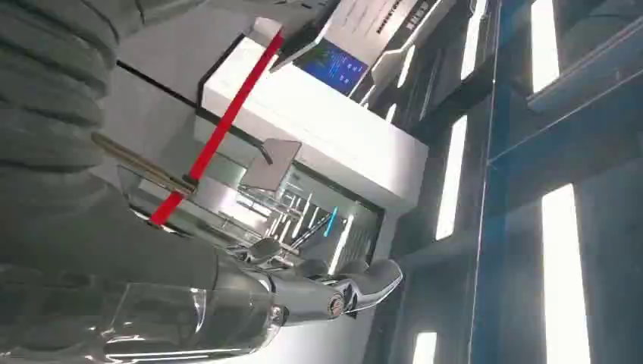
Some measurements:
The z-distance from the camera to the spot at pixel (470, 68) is 13.5 ft.
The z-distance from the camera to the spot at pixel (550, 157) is 7.6 ft.
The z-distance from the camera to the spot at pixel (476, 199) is 9.9 ft.
